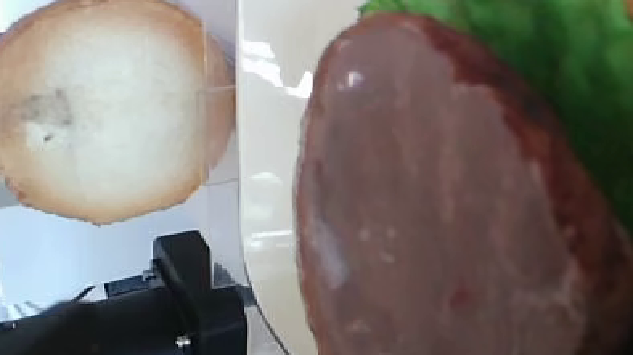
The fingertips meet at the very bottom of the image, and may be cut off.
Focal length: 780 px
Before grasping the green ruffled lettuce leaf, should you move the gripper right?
yes
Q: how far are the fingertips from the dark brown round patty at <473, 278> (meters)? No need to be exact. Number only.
0.02
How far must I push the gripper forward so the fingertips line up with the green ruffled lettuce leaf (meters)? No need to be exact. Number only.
0.03
